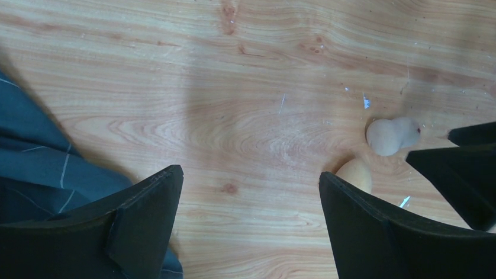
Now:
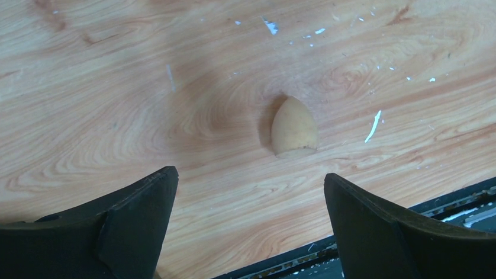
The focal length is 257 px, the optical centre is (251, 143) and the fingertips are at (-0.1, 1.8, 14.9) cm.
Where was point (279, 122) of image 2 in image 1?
[346, 172]
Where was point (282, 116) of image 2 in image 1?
[351, 168]
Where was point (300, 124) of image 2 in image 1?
[364, 180]
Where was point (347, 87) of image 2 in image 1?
[395, 168]
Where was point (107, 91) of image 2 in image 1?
[232, 90]
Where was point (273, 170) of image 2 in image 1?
[316, 207]
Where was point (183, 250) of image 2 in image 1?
[211, 245]
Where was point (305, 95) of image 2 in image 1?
[365, 160]
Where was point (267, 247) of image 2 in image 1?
[278, 273]
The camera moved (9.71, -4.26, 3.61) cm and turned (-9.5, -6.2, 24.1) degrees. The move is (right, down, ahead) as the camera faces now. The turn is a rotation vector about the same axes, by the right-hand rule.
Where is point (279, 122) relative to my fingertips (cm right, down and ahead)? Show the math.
Same point in image 1: (346, 172)
Lens distortion: small
Without the rotation = (346, 172) rotated by (9.5, 6.2, -24.1) degrees = (374, 81)
Parallax in x = 374 − 279 = 95 px
Pixels from centre = 374 − 251 = 123 px
Depth = (focal length × move right − pixels from centre × move ahead) / parallax = (257 × 9.71 − 123 × 3.61) / 95 = (2495.47 − 444.03) / 95 = 2051.44 / 95 = 21.6 cm
Right of the camera = (x − centre x) × depth / focal length = (279 − 251) × 21.6 / 257 = 2.4 cm
Down from the camera = (y − centre y) × depth / focal length = (122 − 143) × 21.6 / 257 = -1.8 cm
Offset = (right, down, depth) − fingertips = (2.4, -1.8, 21.6) − (-0.1, 1.8, 14.9) = (2.5, -3.6, 6.7) cm
Is that point where the fingertips would close? no
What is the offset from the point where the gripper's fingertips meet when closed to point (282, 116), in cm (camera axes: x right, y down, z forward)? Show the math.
Same point in image 1: (351, 168)
Lens distortion: small
Without the rotation = (351, 168) rotated by (9.5, 6.2, -24.1) degrees = (378, 75)
Parallax in x = 378 − 282 = 96 px
Pixels from centre = 378 − 251 = 127 px
Depth = (focal length × move right − pixels from centre × move ahead) / parallax = (257 × 9.71 − 127 × 3.61) / 96 = (2495.47 − 458.47) / 96 = 2037 / 96 = 21.2 cm
Right of the camera = (x − centre x) × depth / focal length = (282 − 251) × 21.2 / 257 = 2.6 cm
Down from the camera = (y − centre y) × depth / focal length = (116 − 143) × 21.2 / 257 = -2.2 cm
Offset = (right, down, depth) − fingertips = (2.6, -2.2, 21.2) − (-0.1, 1.8, 14.9) = (2.7, -4.0, 6.3) cm
Is that point where the fingertips would close? no
